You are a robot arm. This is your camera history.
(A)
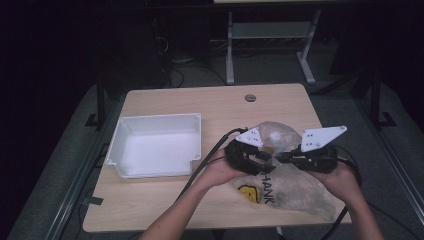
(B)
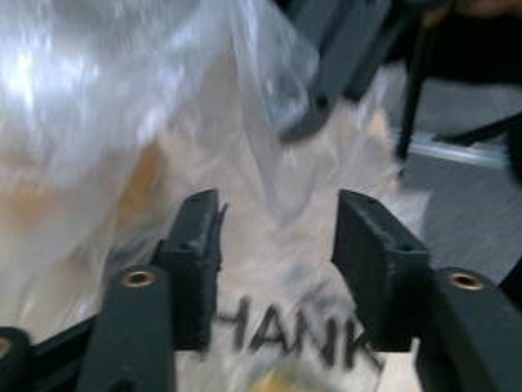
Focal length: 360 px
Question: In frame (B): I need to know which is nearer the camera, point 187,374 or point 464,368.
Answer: point 464,368

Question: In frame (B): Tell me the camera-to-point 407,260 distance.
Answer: ~0.077 m

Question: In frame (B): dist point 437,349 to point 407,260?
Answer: ~0.018 m

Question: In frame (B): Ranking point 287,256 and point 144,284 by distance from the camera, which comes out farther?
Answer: point 287,256

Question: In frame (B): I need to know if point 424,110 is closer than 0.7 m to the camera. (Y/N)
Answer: N

